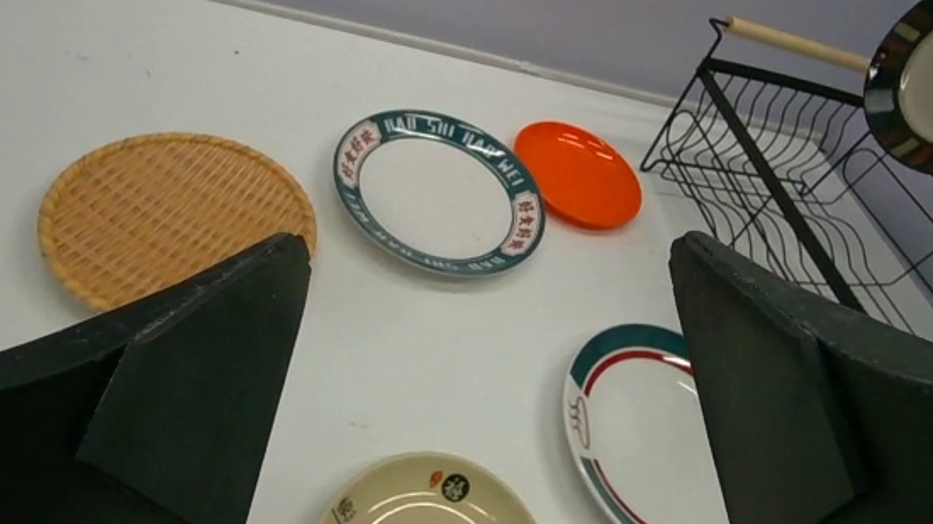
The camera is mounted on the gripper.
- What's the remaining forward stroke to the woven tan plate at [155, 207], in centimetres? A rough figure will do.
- ~20 cm.
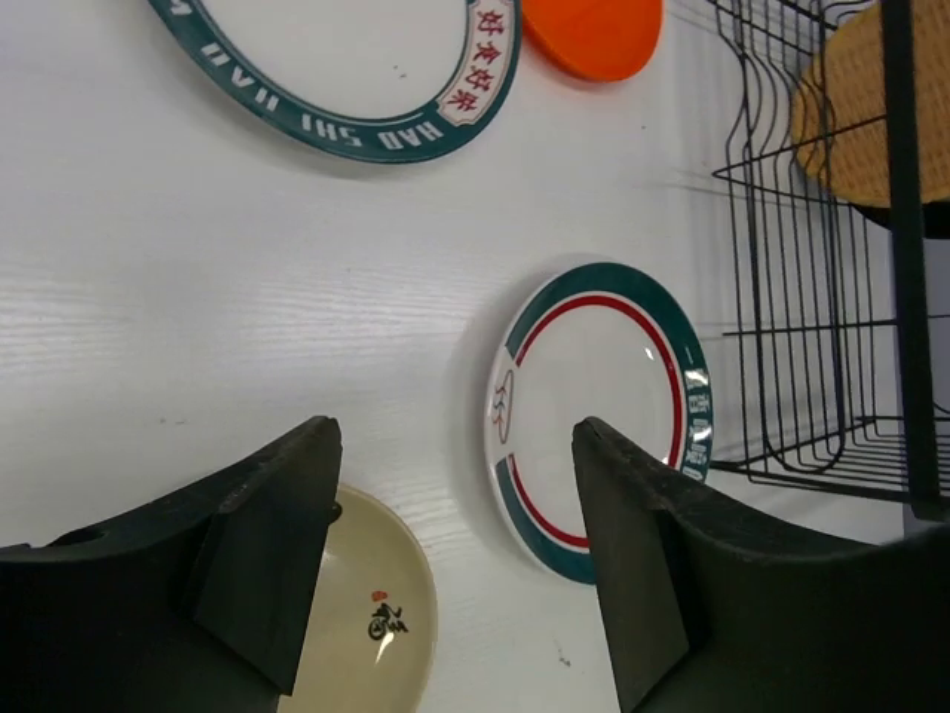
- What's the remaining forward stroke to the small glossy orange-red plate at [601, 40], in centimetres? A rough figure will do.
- ~32 cm.
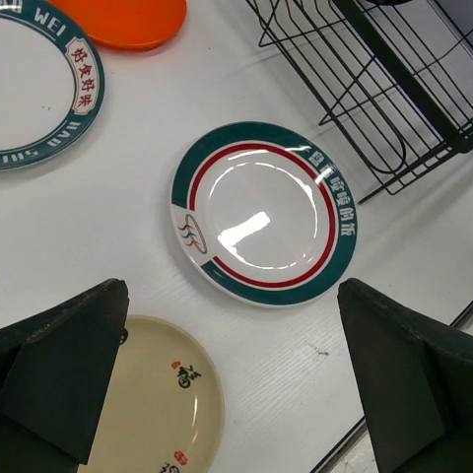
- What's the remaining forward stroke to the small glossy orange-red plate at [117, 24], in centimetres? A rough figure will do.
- ~36 cm.
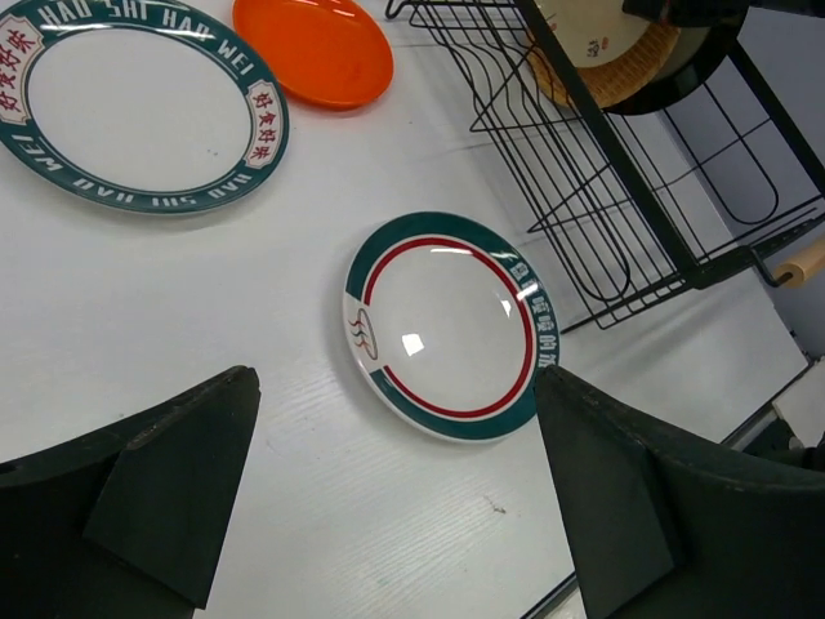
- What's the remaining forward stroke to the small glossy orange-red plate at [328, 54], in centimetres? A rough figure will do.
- ~41 cm.
